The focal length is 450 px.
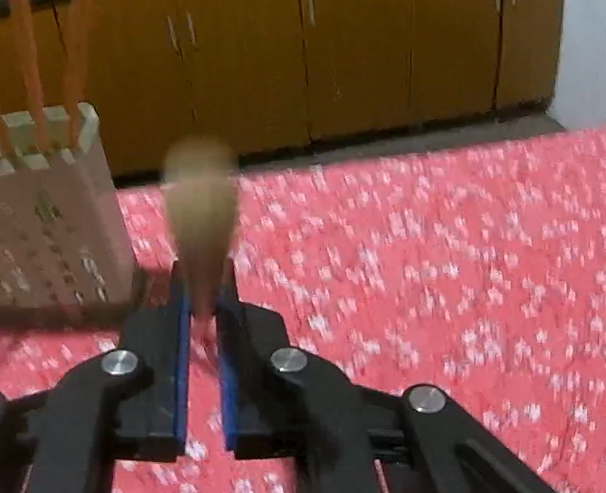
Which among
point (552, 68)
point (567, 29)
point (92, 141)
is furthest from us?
point (552, 68)

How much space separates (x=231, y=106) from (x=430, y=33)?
0.741 meters

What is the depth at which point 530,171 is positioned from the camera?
42.5 cm

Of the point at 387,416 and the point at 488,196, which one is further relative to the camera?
the point at 488,196

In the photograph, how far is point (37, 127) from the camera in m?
0.182

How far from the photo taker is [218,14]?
46.44 inches

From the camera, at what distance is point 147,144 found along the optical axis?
1.402 meters

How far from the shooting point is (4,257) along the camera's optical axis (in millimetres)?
241

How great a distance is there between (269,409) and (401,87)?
5.189 ft

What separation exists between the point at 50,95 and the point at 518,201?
135.3 centimetres

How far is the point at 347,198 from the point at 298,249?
0.253 feet

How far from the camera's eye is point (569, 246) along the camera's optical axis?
340 mm

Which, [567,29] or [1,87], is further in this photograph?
[567,29]

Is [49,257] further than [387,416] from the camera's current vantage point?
Yes

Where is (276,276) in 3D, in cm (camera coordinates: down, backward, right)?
(2.2, -33.4, -1.9)

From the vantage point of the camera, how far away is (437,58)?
1.455 m

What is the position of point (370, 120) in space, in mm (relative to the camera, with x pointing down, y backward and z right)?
(-440, -1562, 253)

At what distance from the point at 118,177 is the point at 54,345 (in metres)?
1.311

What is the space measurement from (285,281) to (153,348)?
0.244 m

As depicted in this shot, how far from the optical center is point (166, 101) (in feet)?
4.329

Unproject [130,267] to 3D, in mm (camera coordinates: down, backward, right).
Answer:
(17, -294, -118)

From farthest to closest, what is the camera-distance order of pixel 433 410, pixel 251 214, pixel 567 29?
pixel 567 29 > pixel 251 214 > pixel 433 410

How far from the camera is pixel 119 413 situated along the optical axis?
72mm
